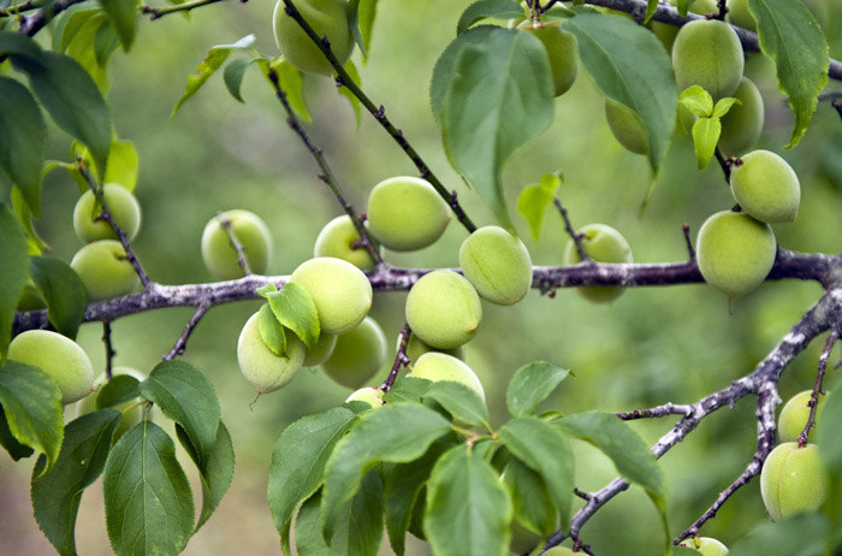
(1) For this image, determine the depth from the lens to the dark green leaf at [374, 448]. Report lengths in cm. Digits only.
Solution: 39.1
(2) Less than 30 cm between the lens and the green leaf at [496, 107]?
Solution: No
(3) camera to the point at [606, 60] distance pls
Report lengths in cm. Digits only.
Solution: 43.0
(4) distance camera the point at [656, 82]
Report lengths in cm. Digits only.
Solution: 42.9
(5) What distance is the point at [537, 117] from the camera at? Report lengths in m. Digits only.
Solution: 0.405
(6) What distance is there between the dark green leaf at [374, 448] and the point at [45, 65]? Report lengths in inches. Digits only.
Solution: 7.1
